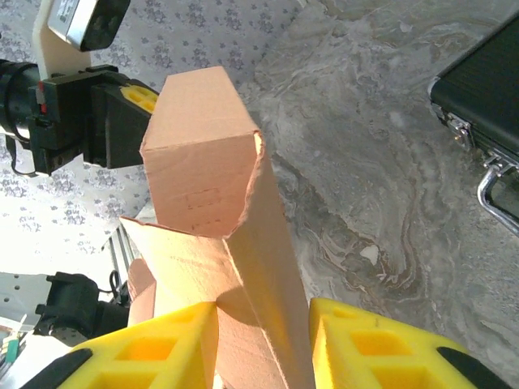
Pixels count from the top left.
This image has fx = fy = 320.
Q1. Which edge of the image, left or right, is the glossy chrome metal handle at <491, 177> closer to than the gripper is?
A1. right

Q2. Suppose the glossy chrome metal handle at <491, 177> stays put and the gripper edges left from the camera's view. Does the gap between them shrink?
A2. no

